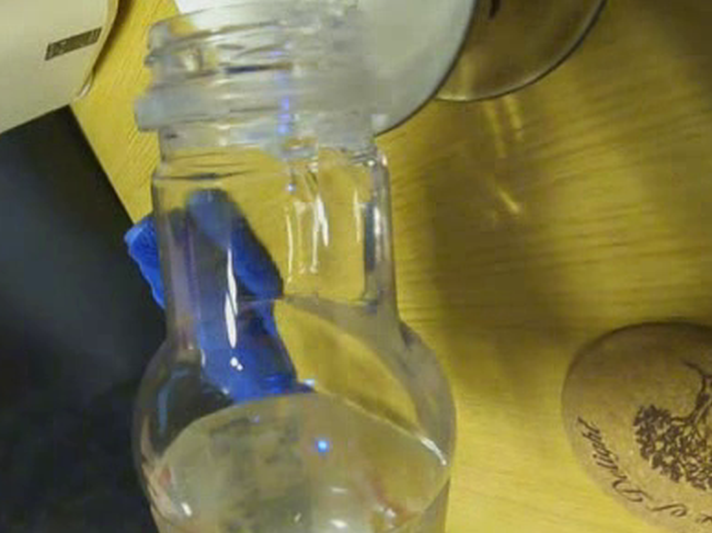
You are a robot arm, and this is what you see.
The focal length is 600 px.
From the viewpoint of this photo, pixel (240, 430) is 8.3 cm away.
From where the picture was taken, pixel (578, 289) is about 15.1 cm away.
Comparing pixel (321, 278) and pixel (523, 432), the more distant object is pixel (523, 432).
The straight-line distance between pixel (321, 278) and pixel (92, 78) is 36.4 cm.
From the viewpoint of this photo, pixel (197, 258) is 8.0 cm away.
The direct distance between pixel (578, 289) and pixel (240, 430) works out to 10.5 cm.
